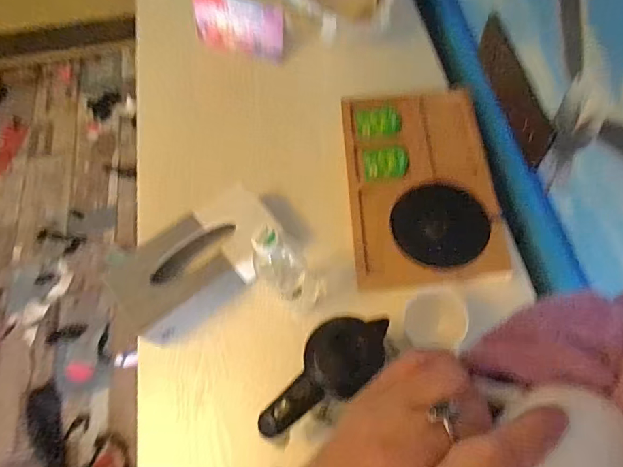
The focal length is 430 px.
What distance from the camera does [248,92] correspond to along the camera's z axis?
2.781ft

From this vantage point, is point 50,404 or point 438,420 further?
point 50,404

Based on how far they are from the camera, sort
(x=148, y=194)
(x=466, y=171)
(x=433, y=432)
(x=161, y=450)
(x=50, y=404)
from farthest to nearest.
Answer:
(x=50, y=404) → (x=148, y=194) → (x=466, y=171) → (x=161, y=450) → (x=433, y=432)

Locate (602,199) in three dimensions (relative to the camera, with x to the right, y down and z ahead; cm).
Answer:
(35.4, -4.2, 48.2)

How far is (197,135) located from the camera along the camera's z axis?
814mm

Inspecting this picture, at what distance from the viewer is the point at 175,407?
61.4cm

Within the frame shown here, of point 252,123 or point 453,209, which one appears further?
point 252,123

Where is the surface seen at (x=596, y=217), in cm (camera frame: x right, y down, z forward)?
(36.0, -2.0, 49.9)

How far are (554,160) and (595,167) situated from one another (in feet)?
0.267

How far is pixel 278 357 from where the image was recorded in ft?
2.038

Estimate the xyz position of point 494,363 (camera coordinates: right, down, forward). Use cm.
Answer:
(10.4, 7.3, 23.2)

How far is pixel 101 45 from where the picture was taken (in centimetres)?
183.7

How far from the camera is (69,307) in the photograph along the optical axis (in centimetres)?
143.0

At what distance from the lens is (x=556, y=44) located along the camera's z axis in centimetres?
51.1

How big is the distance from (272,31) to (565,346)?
794 millimetres

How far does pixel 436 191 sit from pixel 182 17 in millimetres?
660

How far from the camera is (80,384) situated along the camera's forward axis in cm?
132.0

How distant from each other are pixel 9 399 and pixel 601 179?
5.068 feet

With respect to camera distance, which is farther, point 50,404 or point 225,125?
point 50,404

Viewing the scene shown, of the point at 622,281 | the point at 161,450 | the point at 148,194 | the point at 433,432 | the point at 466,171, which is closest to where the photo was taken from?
the point at 433,432

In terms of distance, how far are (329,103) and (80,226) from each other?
1.115 m

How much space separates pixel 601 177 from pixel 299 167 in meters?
0.473

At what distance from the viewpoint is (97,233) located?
5.013 ft
